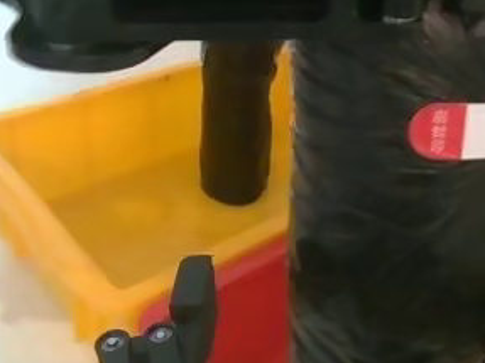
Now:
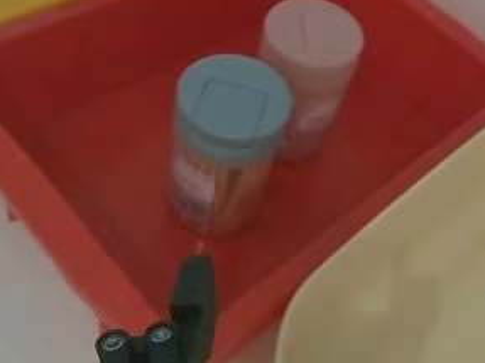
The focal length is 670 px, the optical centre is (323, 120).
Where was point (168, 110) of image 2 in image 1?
hidden
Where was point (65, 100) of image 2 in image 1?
[246, 352]
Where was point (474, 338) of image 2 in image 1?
out of view
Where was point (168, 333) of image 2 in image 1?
on the gripper
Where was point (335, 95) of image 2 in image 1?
out of view
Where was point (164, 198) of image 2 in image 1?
out of view
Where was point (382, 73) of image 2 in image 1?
out of view
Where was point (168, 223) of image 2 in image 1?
out of view
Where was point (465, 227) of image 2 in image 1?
out of view
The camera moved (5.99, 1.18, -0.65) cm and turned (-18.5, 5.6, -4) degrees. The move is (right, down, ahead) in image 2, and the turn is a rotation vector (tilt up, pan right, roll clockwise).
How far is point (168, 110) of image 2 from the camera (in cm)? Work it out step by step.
Match in image 1: hidden, so can't triangulate
Depth ≈ 37.4 cm
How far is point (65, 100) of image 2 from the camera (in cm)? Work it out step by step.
Match in image 1: (246, 352)
Lens distortion: small
Without the rotation = (246, 352) rotated by (18.5, -5.6, 4) degrees = (176, 121)
Shift in x = 176 − 65 = 111 px
Pixels from centre = 176 − 323 = -147 px
Depth = (focal length × move right − pixels from centre × move ahead) / shift = (670 × 5.99 − (-147) × (-0.65)) / 111 = (4013.3 − 95.55) / 111 = 3917.75 / 111 = 35.3 cm
